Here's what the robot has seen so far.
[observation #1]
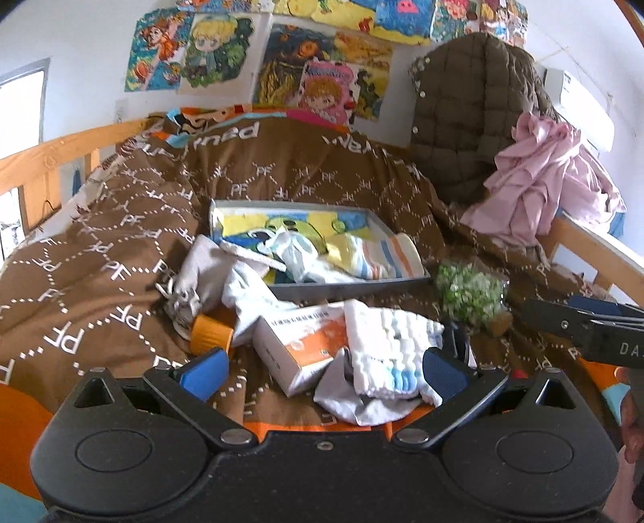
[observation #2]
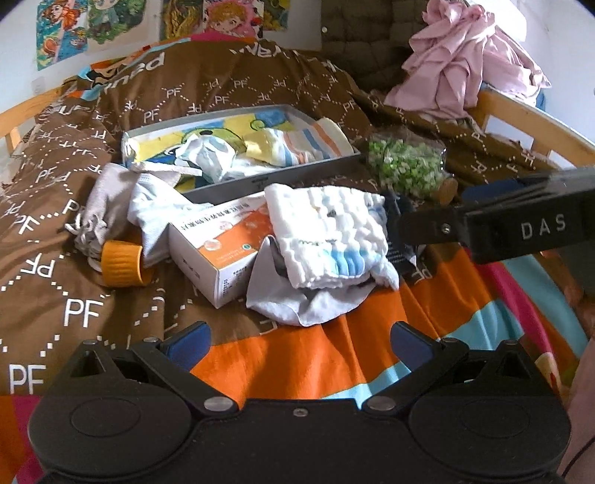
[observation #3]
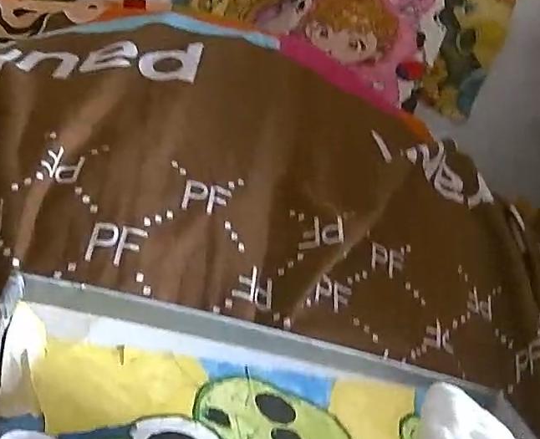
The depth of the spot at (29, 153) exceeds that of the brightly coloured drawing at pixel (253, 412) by 5.6 cm.
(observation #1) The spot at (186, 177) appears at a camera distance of 57.8 cm.
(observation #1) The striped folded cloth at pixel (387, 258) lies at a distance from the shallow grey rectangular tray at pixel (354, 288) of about 14.5 cm.
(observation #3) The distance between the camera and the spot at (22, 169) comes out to 36.6 cm.
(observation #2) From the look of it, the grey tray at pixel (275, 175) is 35.4 cm from the camera.
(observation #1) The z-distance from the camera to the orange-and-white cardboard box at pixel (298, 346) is 27.9 cm.
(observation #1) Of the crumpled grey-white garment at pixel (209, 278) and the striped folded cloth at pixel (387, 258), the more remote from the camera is the striped folded cloth.
